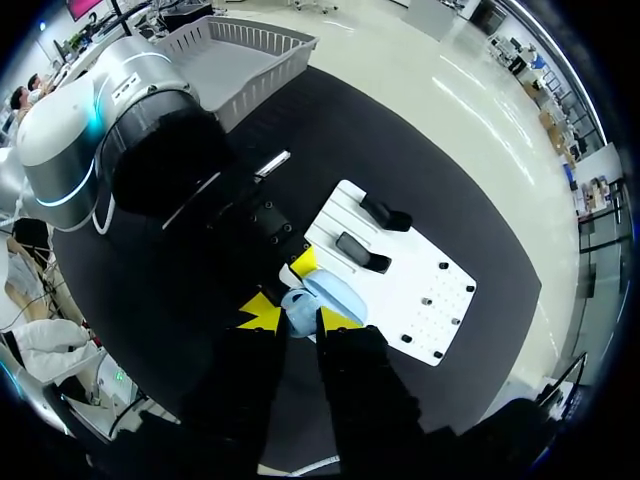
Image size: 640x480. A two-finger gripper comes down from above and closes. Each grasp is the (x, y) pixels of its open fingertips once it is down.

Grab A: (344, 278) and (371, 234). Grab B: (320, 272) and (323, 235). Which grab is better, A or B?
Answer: A

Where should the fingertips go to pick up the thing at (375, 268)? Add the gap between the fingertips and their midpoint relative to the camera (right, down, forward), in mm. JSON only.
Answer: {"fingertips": [[348, 269], [364, 240]], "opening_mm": 42, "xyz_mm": [60, 26, 257]}

